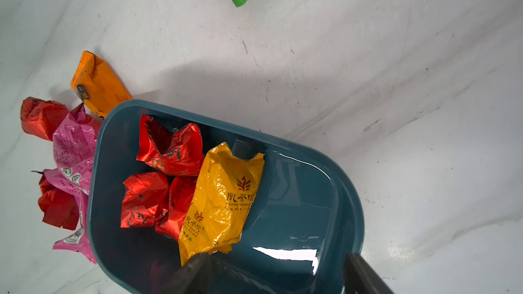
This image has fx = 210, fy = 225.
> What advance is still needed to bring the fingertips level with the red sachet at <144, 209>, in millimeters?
89 millimeters.
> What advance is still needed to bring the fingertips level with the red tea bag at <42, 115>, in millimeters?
189 millimeters.
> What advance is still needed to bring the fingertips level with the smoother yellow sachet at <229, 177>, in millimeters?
78 millimeters.
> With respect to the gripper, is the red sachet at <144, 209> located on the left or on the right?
Left.
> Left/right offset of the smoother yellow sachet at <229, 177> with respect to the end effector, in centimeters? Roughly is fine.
Left 4 centimeters.
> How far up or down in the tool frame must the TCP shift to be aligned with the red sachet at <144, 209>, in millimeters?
Down 51 millimeters.
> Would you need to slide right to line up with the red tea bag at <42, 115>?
No.
